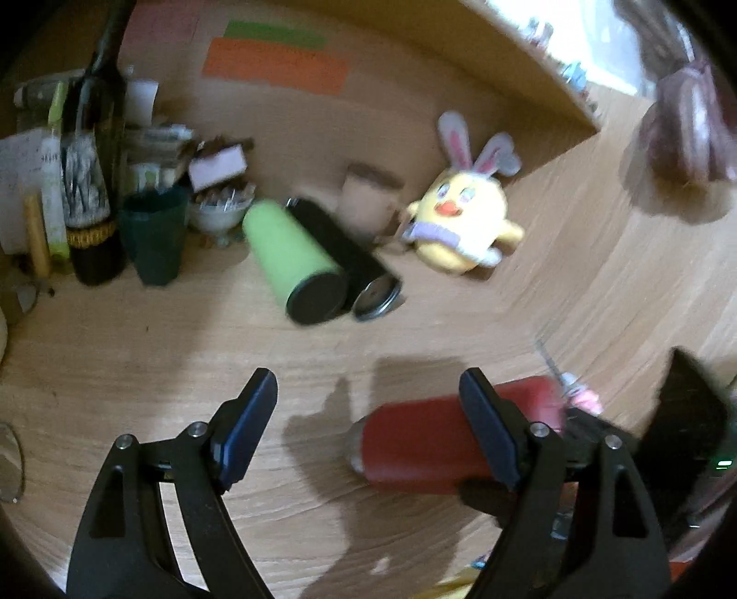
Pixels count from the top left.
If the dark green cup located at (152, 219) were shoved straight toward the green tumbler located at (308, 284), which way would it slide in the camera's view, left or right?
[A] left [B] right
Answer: [B] right
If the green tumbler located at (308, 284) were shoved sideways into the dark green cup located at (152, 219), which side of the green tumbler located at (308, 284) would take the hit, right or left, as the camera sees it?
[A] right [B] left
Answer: [B] left
